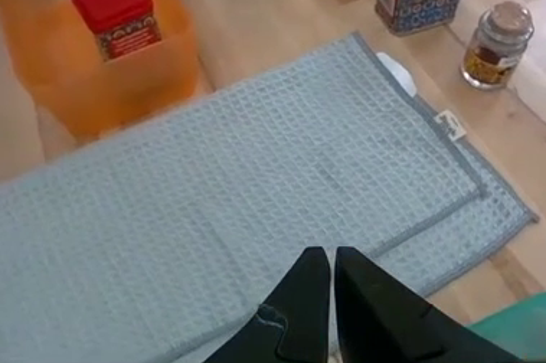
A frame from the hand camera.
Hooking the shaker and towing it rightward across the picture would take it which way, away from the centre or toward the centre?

Away from the centre

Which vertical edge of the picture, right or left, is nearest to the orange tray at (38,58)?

Left

